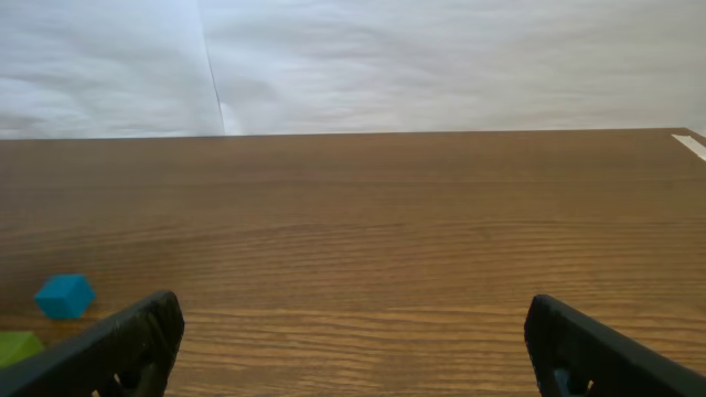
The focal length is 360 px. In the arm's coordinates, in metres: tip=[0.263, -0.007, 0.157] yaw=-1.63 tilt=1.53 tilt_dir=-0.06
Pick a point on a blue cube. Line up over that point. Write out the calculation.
Blue cube: at (65, 297)
Where the gripper would land: below the image
Error right in the image ≈ -0.246 m
Error up in the image ≈ 0.143 m
Image right, in the arm's axes = (cos(yaw), sin(yaw)) = (cos(-1.63), sin(-1.63)) = (-0.059, -0.998)
Image up, in the arm's axes = (-sin(yaw), cos(yaw)) = (0.998, -0.059)
Move = error right × image right + error up × image up = -0.246 × (-0.059, -0.998) + 0.143 × (0.998, -0.059) = (0.157, 0.237) m
Goal = tip + move = (0.263, -0.007) + (0.157, 0.237) = (0.420, 0.230) m
Distance to move = √(0.157² + 0.237²) = 0.284 m
Already lined up (within 0.02 m)? 0.284 ≥ 0.02, so no
